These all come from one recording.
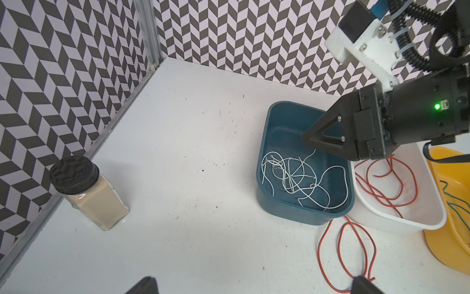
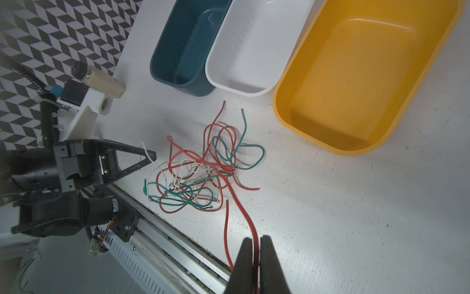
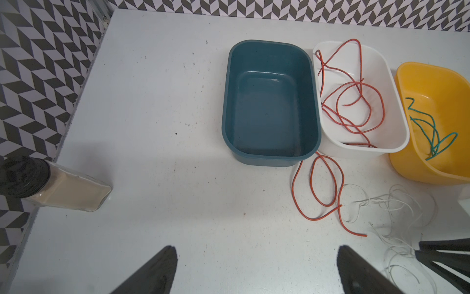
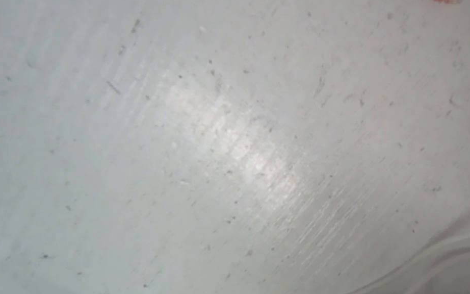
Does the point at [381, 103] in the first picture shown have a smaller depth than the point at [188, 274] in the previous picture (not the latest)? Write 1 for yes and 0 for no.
1
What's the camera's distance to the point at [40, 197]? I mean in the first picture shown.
14.1 inches
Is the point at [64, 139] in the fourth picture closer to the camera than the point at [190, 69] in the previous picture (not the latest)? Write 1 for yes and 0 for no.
1
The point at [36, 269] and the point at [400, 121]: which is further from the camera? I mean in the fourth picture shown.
the point at [36, 269]
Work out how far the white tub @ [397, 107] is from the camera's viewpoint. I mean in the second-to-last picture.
13.0 inches
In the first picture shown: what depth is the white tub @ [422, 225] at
11.8 inches
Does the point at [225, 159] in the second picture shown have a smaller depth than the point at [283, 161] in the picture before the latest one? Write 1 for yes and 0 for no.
0
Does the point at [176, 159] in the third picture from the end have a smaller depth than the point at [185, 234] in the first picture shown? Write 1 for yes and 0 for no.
0
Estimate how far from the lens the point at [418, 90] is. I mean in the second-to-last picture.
16.9 inches
